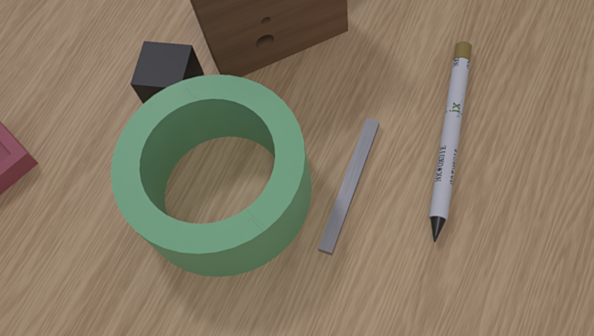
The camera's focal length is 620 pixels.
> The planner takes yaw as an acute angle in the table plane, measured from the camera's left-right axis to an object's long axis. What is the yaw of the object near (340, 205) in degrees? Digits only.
69
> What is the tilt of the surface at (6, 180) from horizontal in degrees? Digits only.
90
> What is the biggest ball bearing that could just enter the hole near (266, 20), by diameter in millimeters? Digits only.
6
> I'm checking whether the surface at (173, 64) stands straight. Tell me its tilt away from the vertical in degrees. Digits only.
90
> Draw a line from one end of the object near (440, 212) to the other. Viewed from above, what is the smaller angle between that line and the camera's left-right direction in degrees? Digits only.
77
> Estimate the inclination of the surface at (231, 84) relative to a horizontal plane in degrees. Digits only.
0
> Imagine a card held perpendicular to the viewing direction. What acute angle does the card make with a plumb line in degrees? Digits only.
65
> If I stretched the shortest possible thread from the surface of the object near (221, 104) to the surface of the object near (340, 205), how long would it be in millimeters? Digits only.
14
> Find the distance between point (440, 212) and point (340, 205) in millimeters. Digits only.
58
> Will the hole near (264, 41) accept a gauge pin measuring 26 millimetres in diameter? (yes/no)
no
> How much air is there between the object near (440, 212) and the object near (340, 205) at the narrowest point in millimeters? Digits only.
39
